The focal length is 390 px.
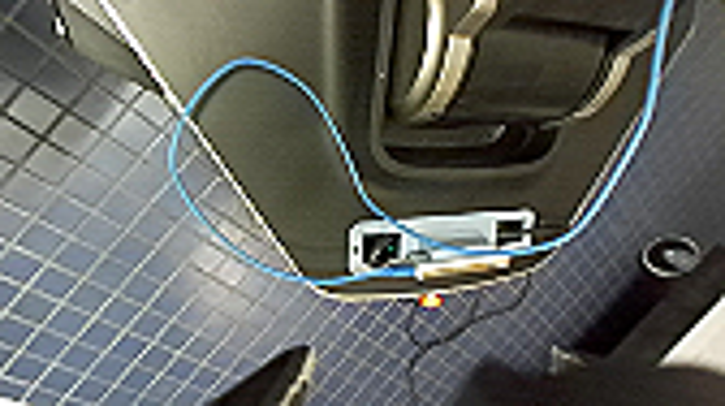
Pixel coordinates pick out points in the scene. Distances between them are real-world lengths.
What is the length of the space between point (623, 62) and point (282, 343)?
0.682m

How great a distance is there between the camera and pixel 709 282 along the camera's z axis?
91.8 centimetres

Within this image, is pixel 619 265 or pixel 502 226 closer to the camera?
pixel 502 226

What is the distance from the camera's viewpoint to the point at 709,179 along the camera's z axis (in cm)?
111.0

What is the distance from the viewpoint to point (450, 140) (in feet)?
1.337

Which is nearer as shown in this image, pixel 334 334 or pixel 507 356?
pixel 334 334

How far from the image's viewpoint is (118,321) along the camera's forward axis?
2.019 ft

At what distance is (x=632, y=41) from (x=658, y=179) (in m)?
0.957

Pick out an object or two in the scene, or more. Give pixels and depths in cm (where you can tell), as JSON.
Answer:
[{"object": "blue cable", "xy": [274, 71]}, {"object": "floor", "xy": [110, 269], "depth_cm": 58.5}]

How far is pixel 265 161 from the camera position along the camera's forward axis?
303mm

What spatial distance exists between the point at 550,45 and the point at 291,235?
239 millimetres

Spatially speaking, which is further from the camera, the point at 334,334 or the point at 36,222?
the point at 334,334

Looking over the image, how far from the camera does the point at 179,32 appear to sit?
262 millimetres

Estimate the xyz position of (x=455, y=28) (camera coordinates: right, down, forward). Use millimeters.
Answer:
(61, -116, 240)

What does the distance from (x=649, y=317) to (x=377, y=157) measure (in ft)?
3.301

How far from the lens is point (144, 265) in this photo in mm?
602

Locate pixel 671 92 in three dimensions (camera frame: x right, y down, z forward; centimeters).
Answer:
(75.4, -29.2, 92.3)

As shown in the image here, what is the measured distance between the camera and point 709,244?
122.4cm
